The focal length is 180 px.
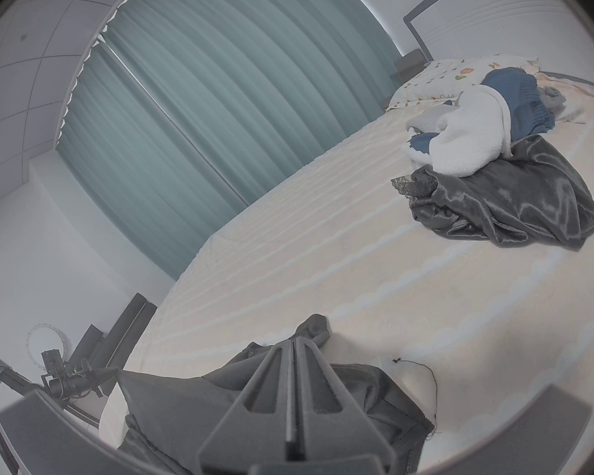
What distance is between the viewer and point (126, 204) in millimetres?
1551

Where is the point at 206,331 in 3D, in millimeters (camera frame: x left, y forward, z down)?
(204, 359, 210)

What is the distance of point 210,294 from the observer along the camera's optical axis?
505mm

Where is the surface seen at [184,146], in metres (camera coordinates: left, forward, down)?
(0.927, 1.298, -0.773)

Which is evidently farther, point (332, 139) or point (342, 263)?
point (332, 139)

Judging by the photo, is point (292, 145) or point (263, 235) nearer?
point (263, 235)

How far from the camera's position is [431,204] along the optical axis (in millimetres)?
201

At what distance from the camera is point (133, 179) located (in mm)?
1417

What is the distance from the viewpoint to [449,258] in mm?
165

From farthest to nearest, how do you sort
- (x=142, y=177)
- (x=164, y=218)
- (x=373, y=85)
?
(x=164, y=218)
(x=142, y=177)
(x=373, y=85)

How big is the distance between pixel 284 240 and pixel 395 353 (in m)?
0.359

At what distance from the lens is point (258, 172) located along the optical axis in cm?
143.6

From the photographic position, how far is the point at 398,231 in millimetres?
243

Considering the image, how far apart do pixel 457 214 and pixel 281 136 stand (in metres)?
1.359

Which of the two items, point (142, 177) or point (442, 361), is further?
point (142, 177)

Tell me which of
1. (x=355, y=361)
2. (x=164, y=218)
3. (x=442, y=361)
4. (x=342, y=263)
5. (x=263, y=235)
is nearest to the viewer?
(x=442, y=361)

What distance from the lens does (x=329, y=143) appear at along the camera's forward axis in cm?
130.2

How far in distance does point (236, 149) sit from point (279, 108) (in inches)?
17.71

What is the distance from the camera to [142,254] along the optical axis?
1.888 m

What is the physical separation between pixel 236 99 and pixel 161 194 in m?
1.132

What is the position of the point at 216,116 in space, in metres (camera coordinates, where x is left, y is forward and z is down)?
(0.598, 1.192, -0.929)

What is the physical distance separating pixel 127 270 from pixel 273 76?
2479 mm

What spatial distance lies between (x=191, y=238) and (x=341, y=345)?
2.015m
